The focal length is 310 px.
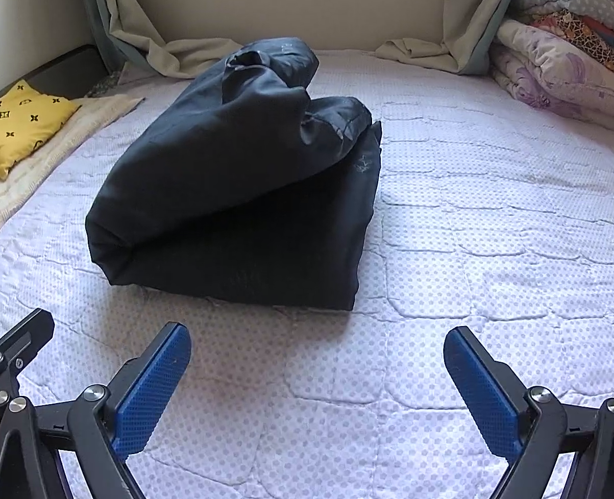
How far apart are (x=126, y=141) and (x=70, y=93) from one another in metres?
0.663

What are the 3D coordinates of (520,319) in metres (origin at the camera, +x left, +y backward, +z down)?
(-0.171, -0.206, 0.057)

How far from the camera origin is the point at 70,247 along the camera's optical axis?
335 millimetres

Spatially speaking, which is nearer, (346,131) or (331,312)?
(346,131)

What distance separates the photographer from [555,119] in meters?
0.474

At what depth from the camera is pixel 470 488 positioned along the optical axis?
0.422ft

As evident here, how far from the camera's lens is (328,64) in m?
0.755

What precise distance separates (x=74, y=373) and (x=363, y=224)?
0.290 metres

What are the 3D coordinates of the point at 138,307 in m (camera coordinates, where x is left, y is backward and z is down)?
(0.159, -0.264, 0.056)

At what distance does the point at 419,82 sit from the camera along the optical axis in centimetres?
61.9

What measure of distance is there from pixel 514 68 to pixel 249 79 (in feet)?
2.398

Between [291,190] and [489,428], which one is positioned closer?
[489,428]

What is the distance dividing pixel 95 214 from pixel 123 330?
108mm

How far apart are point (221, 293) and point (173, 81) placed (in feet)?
2.781

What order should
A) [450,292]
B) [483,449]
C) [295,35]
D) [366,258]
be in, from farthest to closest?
[295,35] → [366,258] → [450,292] → [483,449]

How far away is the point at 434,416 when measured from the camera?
170 millimetres

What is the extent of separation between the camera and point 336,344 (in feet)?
0.726

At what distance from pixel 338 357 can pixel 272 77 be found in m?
0.192

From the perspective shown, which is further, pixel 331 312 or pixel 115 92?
pixel 115 92

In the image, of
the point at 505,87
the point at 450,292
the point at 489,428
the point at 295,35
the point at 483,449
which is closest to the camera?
the point at 489,428

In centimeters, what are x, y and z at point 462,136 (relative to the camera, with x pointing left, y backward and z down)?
(-23.7, -41.7, -17.1)

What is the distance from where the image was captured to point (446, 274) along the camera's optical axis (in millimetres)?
252

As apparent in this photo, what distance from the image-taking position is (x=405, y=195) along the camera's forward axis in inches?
13.27
